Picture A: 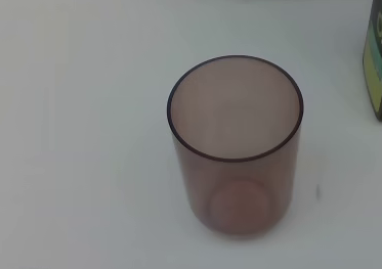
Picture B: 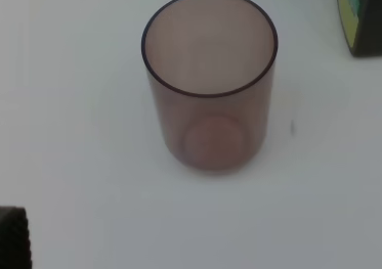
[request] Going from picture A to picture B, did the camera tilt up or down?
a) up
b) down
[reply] b) down
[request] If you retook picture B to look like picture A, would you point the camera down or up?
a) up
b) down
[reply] a) up
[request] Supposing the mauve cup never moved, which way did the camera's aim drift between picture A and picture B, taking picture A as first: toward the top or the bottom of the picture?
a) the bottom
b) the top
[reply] a) the bottom
